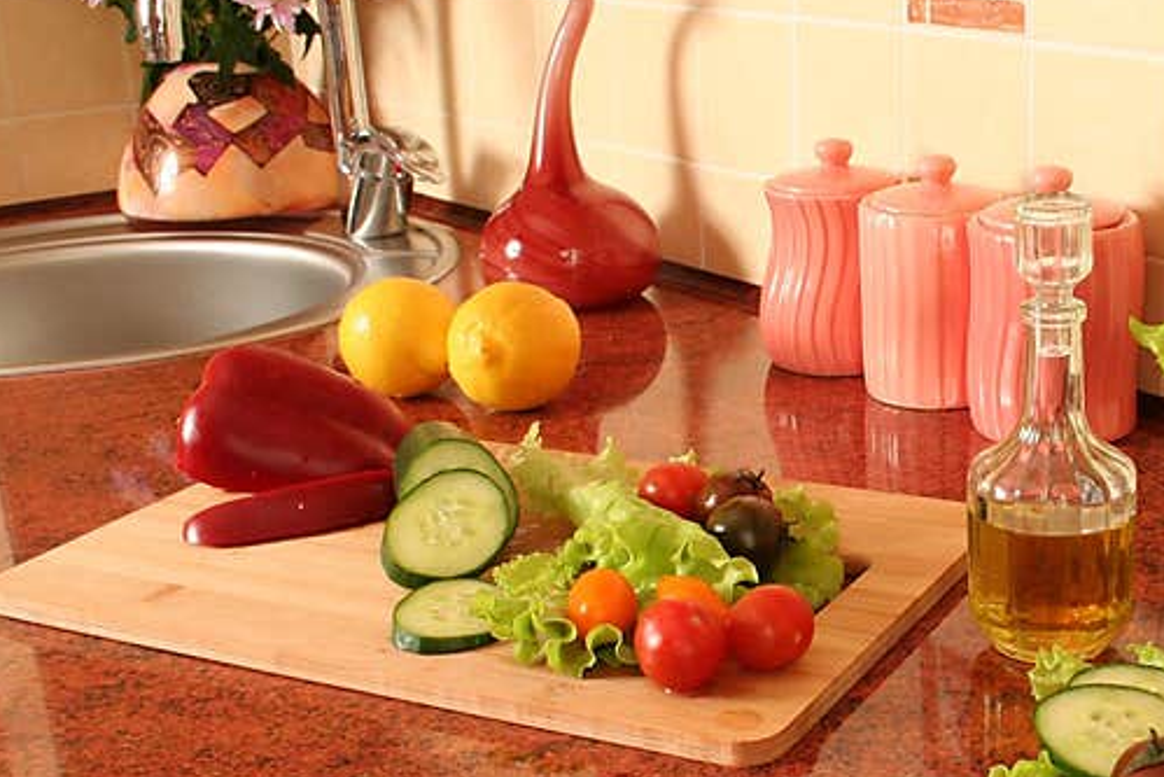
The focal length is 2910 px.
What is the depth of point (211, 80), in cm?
182.3
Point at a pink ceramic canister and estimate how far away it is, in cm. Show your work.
Pixel: (1095, 332)
Edge pixels: (1013, 428), (1067, 171)
Span in the image = √((1067 − 1013)² + (428 − 171)²) = 263 px
Real span ≈ 12.4 cm
Distance = focal length × real span ÷ span in the image = 2910 × 12.4 ÷ 263 = 137.2 cm
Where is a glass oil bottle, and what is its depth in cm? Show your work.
Pixel: (1050, 472)
Edge pixels: (1050, 645), (1055, 197)
Span in the image = √((1055 − 1050)² + (645 − 197)²) = 448 px
Real span ≈ 17.1 cm
Distance = focal length × real span ÷ span in the image = 2910 × 17.1 ÷ 448 = 111.1 cm
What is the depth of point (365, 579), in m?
1.208
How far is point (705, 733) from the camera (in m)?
1.070
